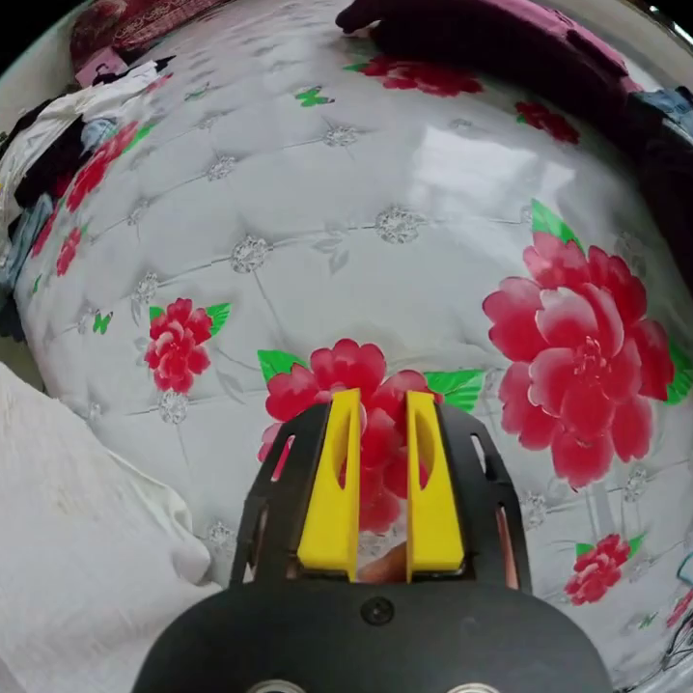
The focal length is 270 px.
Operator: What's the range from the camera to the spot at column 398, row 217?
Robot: 22.6 cm
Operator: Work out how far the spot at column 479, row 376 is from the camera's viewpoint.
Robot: 18.6 cm
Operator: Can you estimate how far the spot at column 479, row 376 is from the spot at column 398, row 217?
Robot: 15.1 cm
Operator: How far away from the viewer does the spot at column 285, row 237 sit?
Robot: 23.7 cm
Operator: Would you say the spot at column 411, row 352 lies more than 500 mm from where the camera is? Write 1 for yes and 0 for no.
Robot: 0
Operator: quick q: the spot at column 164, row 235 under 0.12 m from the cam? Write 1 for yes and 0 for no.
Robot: 0
